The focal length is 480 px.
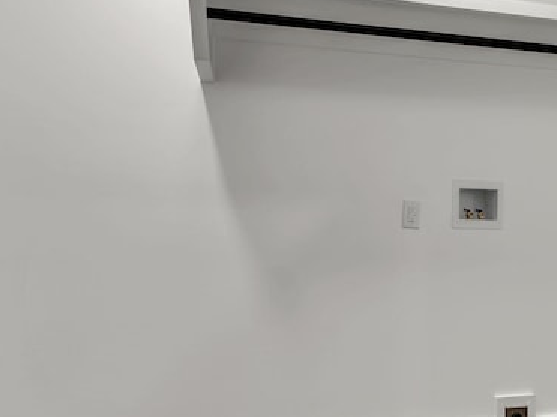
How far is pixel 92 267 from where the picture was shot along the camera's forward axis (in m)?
1.58

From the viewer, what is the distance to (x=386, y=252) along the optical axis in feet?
5.52

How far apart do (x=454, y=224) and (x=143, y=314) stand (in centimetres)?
111

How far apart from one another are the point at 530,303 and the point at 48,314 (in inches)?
65.7

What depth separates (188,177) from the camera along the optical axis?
1.63 metres

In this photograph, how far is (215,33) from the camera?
63.2 inches

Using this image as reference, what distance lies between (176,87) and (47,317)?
0.82 metres

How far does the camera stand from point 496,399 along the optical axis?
1679 millimetres

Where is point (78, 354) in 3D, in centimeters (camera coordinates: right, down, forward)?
(-62, 46, 156)

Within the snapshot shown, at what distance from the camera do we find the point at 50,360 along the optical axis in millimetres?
1554

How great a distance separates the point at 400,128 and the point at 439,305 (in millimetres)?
655

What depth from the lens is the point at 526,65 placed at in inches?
69.0

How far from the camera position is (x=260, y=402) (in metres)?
1.61

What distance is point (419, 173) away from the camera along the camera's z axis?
5.59ft

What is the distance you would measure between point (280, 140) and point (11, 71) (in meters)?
0.83

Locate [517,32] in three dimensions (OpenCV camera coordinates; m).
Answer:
(0.79, -0.58, 1.56)

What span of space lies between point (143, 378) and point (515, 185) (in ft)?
4.85

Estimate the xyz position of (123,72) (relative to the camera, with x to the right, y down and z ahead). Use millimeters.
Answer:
(-477, -422, 1622)
